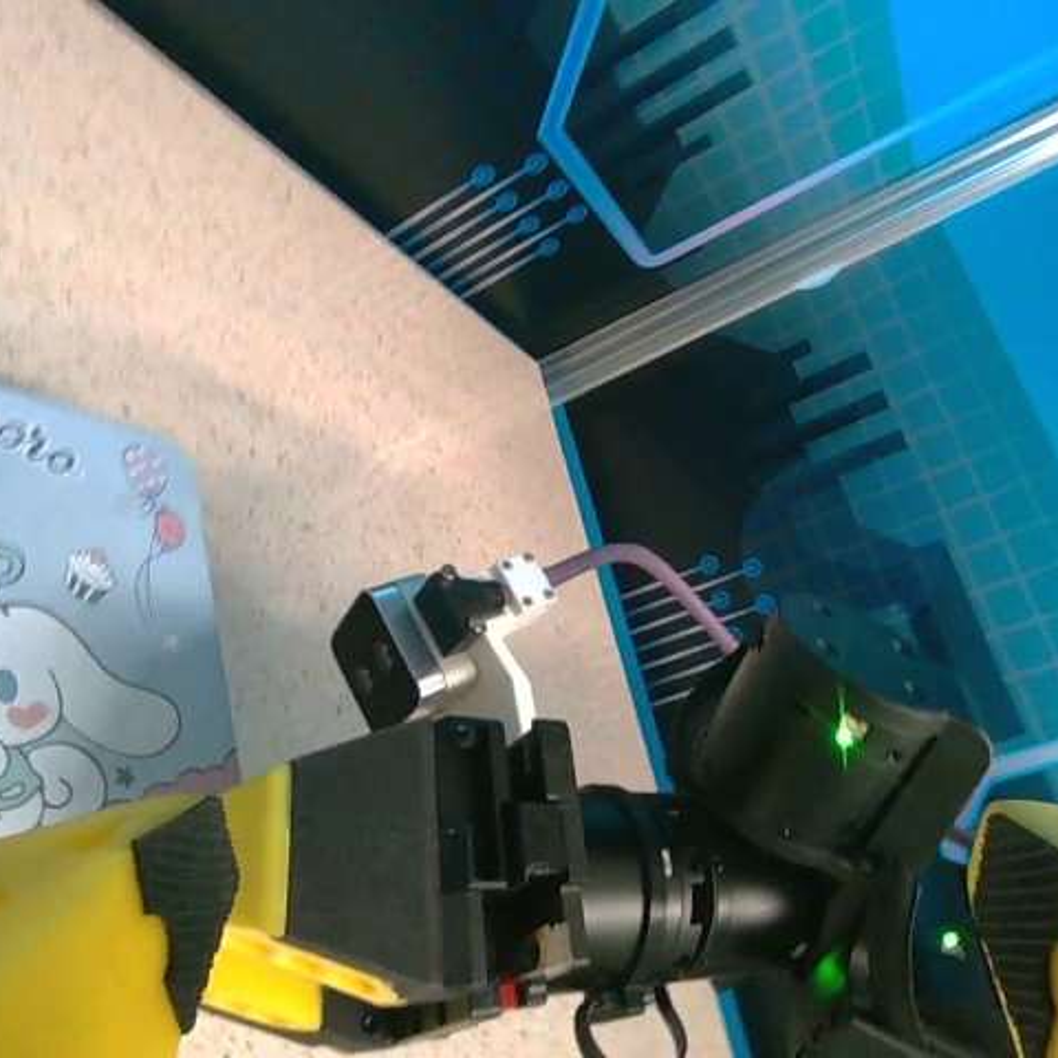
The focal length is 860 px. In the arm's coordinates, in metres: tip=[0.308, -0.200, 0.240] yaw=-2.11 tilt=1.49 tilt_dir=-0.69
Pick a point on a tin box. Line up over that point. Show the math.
Tin box: at (36, 660)
Going straight down, the gripper lands: left of the picture
Gap right in the picture ≈ -0.011 m (as if seen from straight overhead; perspective puts the point's pixel right of the landing spot)
Gap up in the picture ≈ 0.091 m
Picture right, in the arm's axes = (cos(yaw), sin(yaw)) = (cos(-2.11), sin(-2.11)) = (-0.513, -0.858)
Picture up, in the arm's axes = (-sin(yaw), cos(yaw)) = (0.858, -0.513)
Move = gap right · picture right + gap up · picture up = -0.011 · (-0.513, -0.858) + 0.091 · (0.858, -0.513) = (0.084, -0.037) m
New position = tip + move = (0.308, -0.200) + (0.084, -0.037) = (0.392, -0.237) m
Distance to move = √(0.084² + (-0.037)²) = 0.092 m
Lined up already (within 0.02 m)? 0.092 ≥ 0.02, so no
